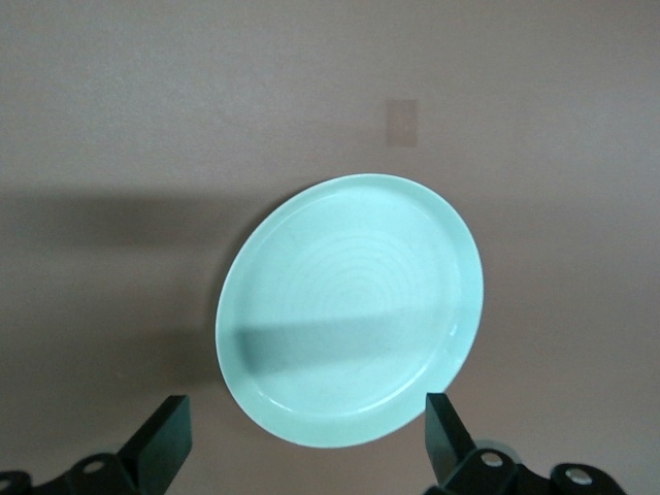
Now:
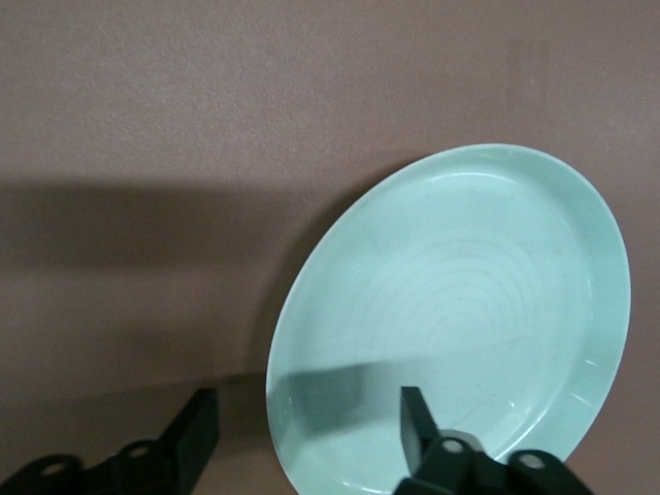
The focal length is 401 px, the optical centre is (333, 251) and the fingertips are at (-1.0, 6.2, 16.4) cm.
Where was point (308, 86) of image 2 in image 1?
[245, 135]
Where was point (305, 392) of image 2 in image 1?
[246, 343]
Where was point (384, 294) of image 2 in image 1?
[301, 274]
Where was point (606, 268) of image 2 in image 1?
[466, 257]
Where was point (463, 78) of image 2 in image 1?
[354, 127]
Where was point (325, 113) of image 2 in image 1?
[257, 153]
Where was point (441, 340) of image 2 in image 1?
[345, 308]
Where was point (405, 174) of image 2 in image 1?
[311, 192]
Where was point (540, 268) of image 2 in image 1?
[419, 257]
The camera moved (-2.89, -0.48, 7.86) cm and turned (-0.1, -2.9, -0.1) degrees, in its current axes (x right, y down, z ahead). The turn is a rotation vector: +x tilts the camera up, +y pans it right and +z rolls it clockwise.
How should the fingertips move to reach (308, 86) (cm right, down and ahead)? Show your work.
Same point in image 1: (245, 135)
Lens distortion: small
Corrected for the turn = (245, 135) rotated by (0.1, 2.9, 0.1) degrees = (266, 135)
Disparity in y = 135 - 86 = 49 px
Pixels from centre = 135 - 251 = -116 px
Depth = (focal length · move down - pixels from centre · move ahead) / disparity = (401 · (-0.48) - (-116) · 7.86) / 49 = (-192.48 - (-911.76)) / 49 = 719.28 / 49 = 14.7 cm
Right of the camera = (x - centre x) · depth / focal length = (308 - 333) · 14.7 / 401 = -0.9 cm
Down from the camera = (y - centre y) · depth / focal length = (86 - 251) · 14.7 / 401 = -6.0 cm
Offset = (right, down, depth) - fingertips = (-0.9, -6.0, 14.7) - (-1.0, 6.2, 16.4) = (0.1, -12.2, -1.7) cm
Between the fingers? no
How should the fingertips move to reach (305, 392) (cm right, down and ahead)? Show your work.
Same point in image 1: (246, 343)
Lens distortion: small
Corrected for the turn = (246, 343) rotated by (0.1, 2.9, 0.1) degrees = (267, 341)
Disparity in y = 341 - 392 = -51 px
Pixels from centre = 341 - 251 = 90 px
Depth = (focal length · move down - pixels from centre · move ahead) / disparity = (401 · (-0.48) - 90 · 7.86) / (-51) = (-192.48 - 707.4) / (-51) = -899.88 / (-51) = 17.6 cm
Right of the camera = (x - centre x) · depth / focal length = (305 - 333) · 17.6 / 401 = -1.2 cm
Down from the camera = (y - centre y) · depth / focal length = (392 - 251) · 17.6 / 401 = 6.2 cm
Offset = (right, down, depth) - fingertips = (-1.2, 6.2, 17.6) - (-1.0, 6.2, 16.4) = (-0.2, 0.0, 1.2) cm
Between the fingers? maybe
